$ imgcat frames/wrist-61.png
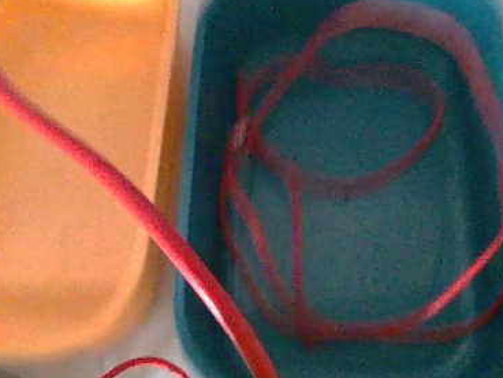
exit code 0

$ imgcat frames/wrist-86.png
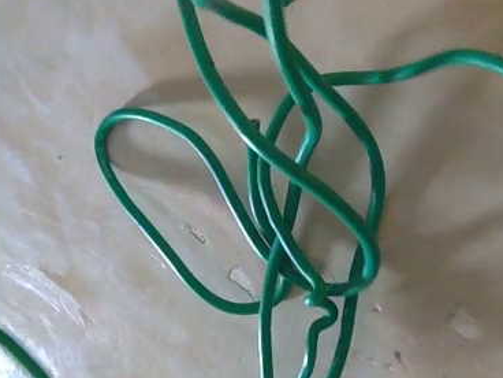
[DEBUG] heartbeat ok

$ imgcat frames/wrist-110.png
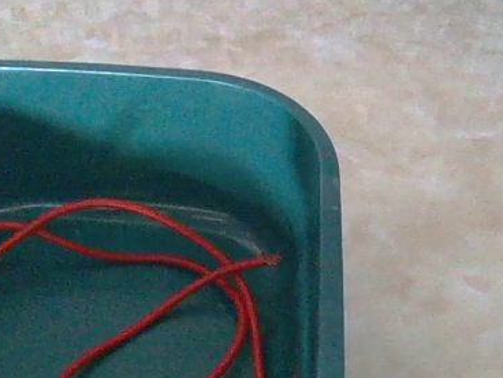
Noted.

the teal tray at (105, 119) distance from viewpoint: 19.8 cm
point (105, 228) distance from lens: 21.9 cm
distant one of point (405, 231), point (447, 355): Point (405, 231)
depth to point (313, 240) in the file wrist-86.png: 12.6 cm
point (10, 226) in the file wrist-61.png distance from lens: 32.7 cm
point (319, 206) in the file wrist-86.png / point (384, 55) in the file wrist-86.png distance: 3.6 cm
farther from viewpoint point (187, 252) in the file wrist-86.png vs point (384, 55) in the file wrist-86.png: Point (187, 252) in the file wrist-86.png
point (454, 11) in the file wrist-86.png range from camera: 10.4 cm
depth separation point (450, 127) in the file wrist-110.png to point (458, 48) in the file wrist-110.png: 6.1 cm
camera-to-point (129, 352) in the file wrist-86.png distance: 16.0 cm
